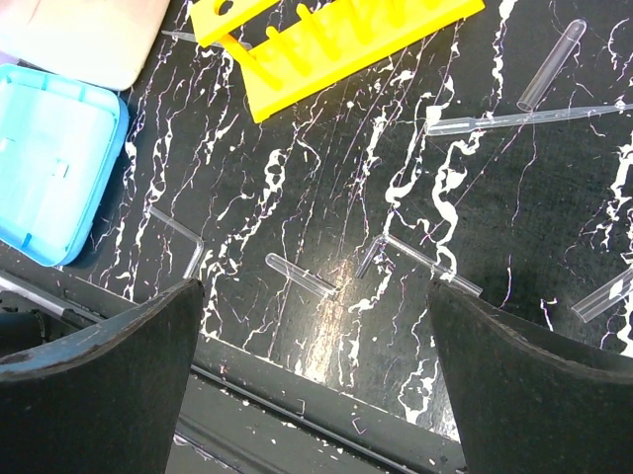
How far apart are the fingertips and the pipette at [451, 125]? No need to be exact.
24 cm
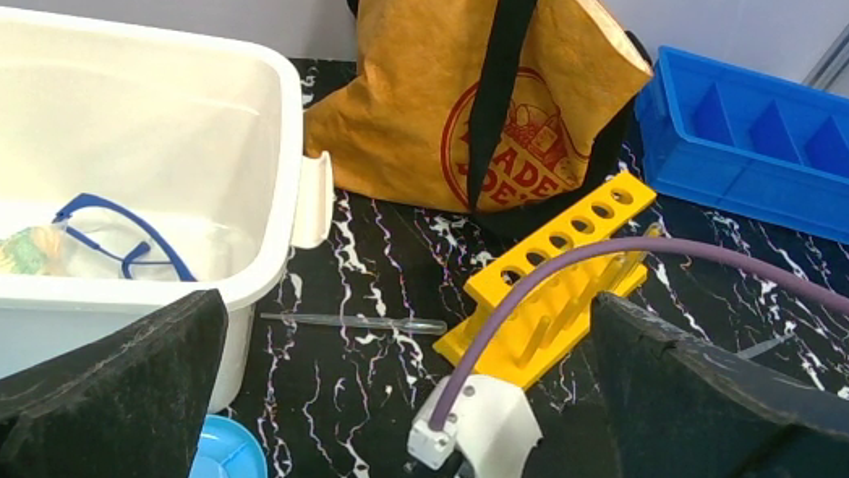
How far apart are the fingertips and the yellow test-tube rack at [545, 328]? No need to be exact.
34 cm
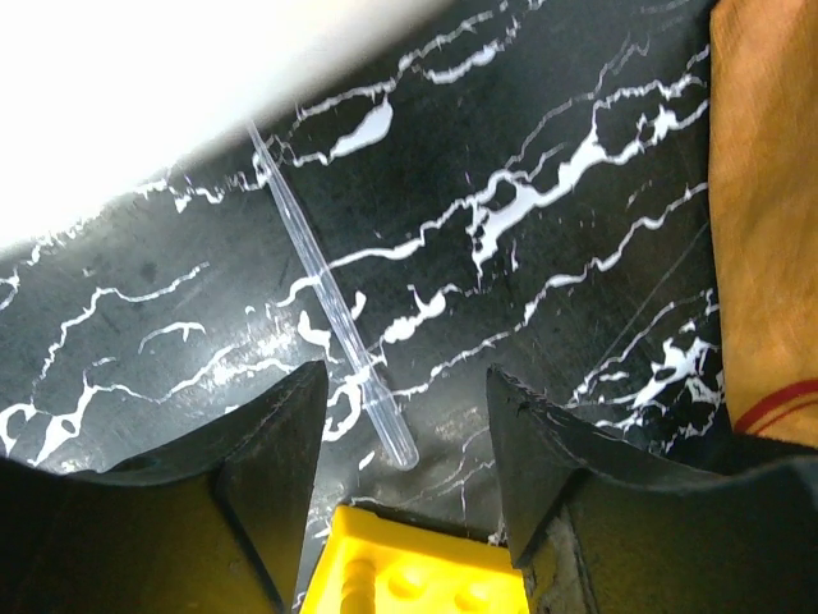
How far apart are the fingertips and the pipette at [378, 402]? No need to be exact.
6 cm
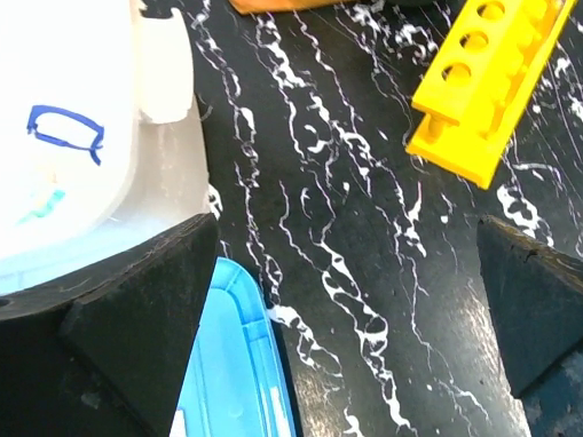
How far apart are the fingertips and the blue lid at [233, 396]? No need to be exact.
26 cm
